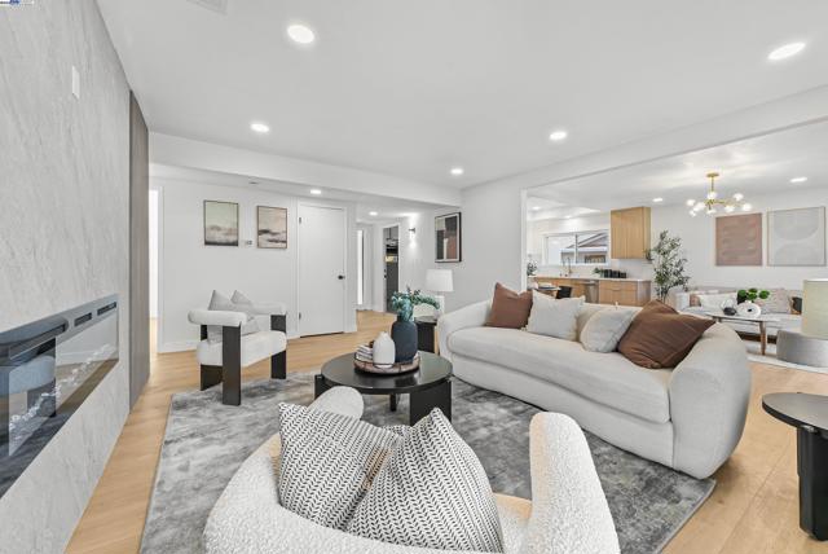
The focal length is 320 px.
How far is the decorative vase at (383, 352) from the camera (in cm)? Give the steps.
Endpoints: (383, 331), (384, 368)
Physical size ≈ 25.0 cm
Size in pixels = sqrt((384 - 383)^2 + (368 - 331)^2) = 37 px
Distance from the camera = focal length * physical size / size in pixels = 320 * 25.0 / 37 = 216.2 cm
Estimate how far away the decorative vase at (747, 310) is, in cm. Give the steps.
Endpoints: (736, 310), (761, 310)
Physical size ≈ 35.3 cm
Size in pixels = 761 - 736 = 25 px
Distance from the camera = focal length * physical size / size in pixels = 320 * 35.3 / 25 = 451.8 cm
